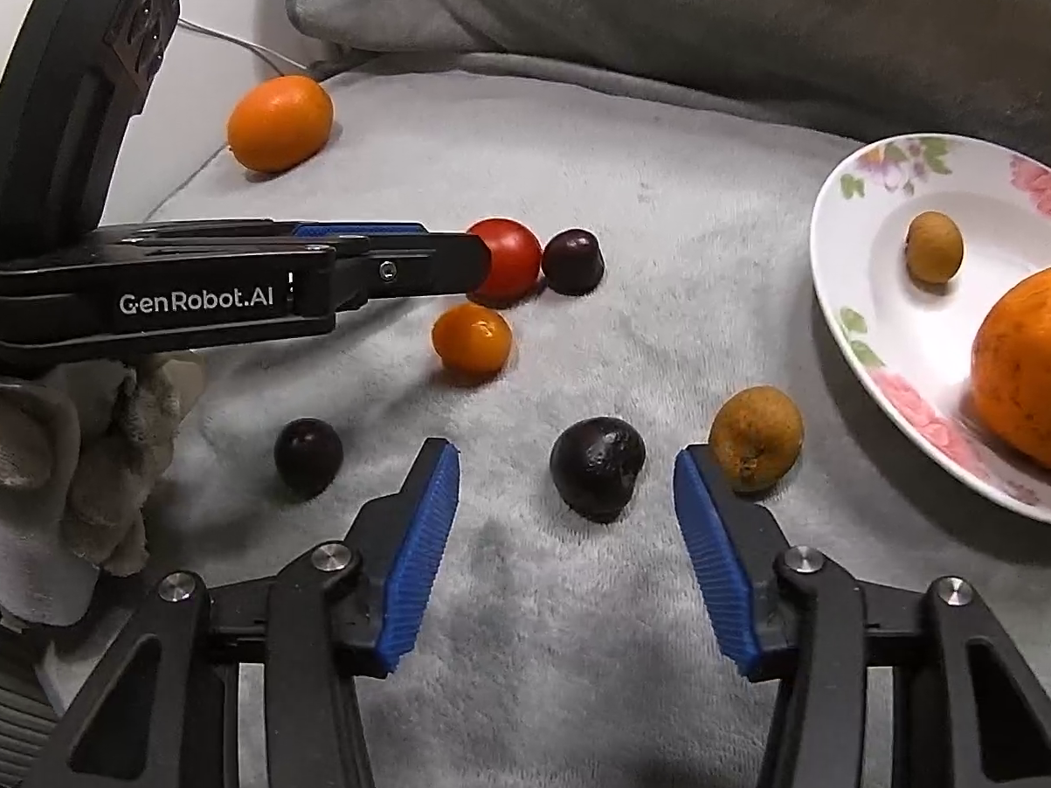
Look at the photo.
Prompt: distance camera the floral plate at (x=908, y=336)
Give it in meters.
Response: It's roughly 0.160 meters from the lens.

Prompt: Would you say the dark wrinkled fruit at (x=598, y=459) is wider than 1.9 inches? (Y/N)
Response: N

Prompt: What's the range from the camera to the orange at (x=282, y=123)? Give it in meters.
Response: Close to 0.296 meters.

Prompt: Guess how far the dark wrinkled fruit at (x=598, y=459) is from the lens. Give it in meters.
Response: The depth is 0.140 meters.

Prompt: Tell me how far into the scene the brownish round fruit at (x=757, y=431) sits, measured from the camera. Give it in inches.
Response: That's 5.2 inches.

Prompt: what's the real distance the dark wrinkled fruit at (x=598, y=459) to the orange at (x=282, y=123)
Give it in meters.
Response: Looks like 0.294 meters.

